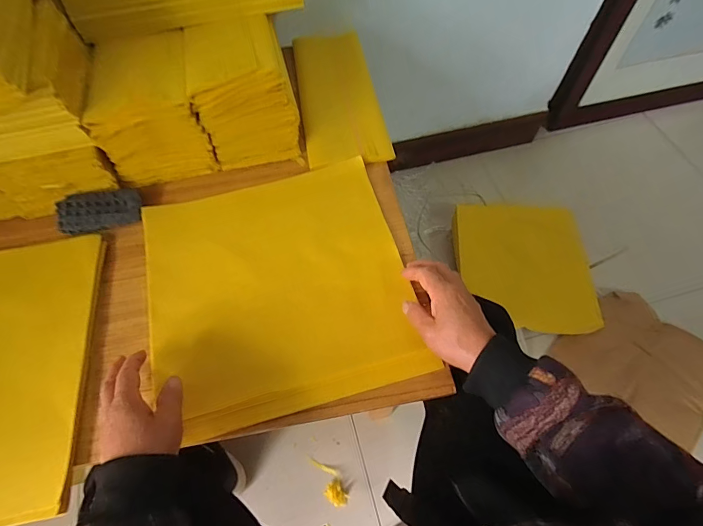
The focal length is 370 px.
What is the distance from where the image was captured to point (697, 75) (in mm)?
1136

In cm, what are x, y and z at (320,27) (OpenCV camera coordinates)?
(-5.7, -42.4, 67.9)

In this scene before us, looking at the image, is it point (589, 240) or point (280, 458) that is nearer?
point (280, 458)

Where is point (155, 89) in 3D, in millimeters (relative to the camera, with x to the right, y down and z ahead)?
(-246, -218, 466)

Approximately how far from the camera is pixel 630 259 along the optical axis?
1.40 meters

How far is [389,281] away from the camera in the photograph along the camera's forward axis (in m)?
0.46

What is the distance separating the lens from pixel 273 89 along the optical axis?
474 millimetres

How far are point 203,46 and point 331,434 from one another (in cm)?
74.7

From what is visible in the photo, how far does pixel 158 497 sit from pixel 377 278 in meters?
0.30

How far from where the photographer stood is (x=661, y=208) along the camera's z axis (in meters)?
1.22

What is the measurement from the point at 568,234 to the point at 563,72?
1.444 ft

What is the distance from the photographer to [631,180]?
4.097 feet

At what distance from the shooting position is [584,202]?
142.0cm

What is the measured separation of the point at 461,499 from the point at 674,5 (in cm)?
125.3

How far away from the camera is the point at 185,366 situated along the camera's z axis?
41.2 centimetres

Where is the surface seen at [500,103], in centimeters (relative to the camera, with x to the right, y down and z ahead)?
(40.3, -43.4, 103.0)

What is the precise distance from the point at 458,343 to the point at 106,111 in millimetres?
495

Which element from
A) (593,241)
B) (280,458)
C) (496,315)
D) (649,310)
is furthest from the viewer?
(593,241)

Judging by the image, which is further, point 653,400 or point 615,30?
point 615,30

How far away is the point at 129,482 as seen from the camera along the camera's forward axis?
10.85 inches

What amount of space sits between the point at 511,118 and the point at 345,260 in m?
0.86

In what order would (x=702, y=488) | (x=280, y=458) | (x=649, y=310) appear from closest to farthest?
(x=702, y=488)
(x=280, y=458)
(x=649, y=310)

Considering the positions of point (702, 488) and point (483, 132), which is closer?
point (702, 488)
